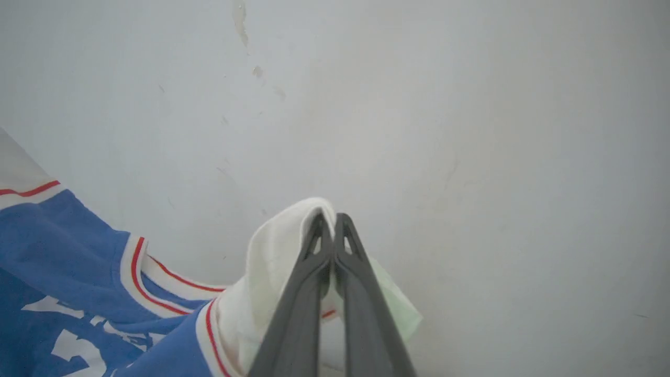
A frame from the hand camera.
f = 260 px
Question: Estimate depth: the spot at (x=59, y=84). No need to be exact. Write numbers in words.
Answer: Forty-six centimetres.

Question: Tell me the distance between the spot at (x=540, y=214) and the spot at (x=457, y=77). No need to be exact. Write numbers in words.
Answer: Twenty-six centimetres.

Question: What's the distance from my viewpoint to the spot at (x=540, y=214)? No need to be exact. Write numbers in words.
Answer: Forty-one centimetres.

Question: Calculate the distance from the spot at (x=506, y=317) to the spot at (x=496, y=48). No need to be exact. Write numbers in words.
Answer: Forty-eight centimetres.

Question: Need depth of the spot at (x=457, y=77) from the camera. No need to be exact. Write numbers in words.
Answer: Thirty-seven centimetres.

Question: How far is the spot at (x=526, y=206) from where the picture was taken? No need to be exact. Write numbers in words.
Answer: Forty-one centimetres.

